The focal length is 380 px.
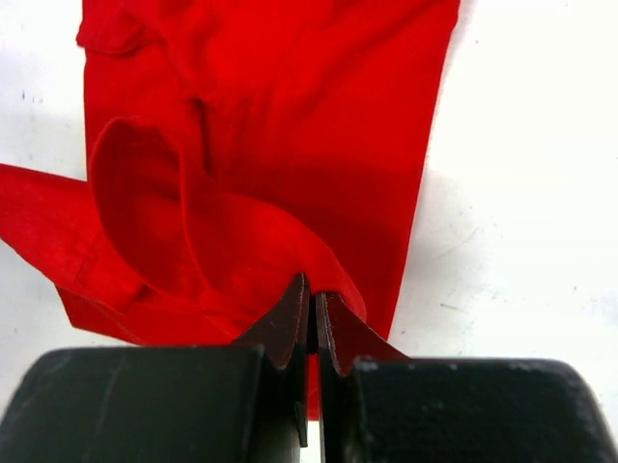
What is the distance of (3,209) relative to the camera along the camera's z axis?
0.179 meters

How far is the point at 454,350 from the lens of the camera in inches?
8.89

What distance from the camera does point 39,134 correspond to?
0.289 meters

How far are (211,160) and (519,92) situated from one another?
18.1 centimetres

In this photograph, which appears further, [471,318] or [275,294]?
[471,318]

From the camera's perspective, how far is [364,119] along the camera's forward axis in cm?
21.6

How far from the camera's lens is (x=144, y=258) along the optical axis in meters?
0.164

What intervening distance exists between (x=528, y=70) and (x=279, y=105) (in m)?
0.135

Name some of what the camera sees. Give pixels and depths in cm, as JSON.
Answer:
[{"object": "shirt", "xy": [242, 242], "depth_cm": 16.0}]

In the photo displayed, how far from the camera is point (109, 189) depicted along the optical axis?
0.522 ft

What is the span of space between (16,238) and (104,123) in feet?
0.385

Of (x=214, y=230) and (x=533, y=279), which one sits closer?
(x=214, y=230)

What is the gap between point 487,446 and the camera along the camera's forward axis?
3.0 cm

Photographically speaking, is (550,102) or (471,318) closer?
(550,102)

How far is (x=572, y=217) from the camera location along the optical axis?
0.648 feet

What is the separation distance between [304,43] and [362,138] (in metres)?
0.063

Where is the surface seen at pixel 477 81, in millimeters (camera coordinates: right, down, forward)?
(85, -83, 200)

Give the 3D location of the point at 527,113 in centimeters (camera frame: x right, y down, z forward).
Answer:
(11.0, -6.5, 19.6)
